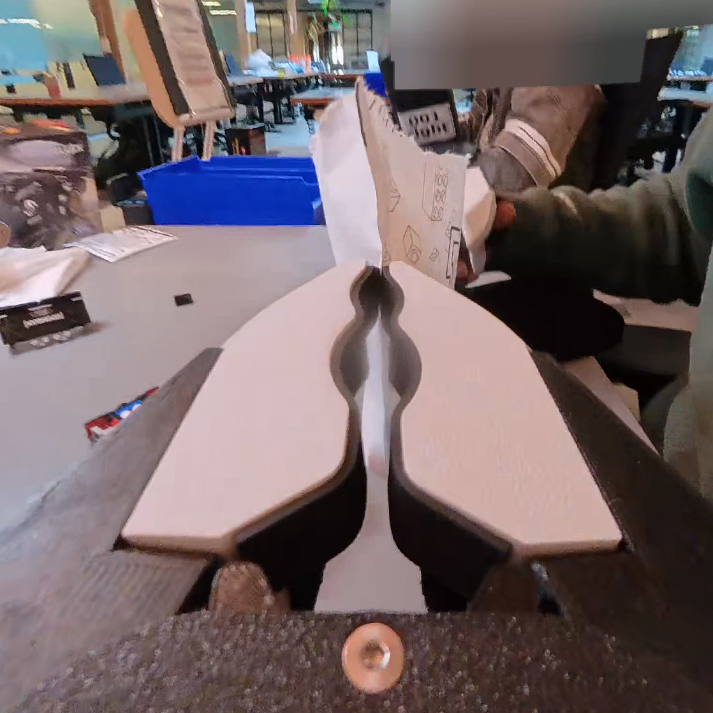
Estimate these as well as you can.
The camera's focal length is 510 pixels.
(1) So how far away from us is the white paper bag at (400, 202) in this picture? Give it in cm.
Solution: It's about 14.7 cm away.
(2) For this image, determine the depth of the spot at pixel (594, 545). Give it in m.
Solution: 0.065 m from the camera.
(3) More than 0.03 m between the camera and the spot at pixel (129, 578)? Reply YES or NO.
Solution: YES
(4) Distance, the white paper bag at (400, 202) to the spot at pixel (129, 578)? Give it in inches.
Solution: That's roughly 4.6 in.
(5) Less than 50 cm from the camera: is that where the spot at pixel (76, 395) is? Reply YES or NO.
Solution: YES
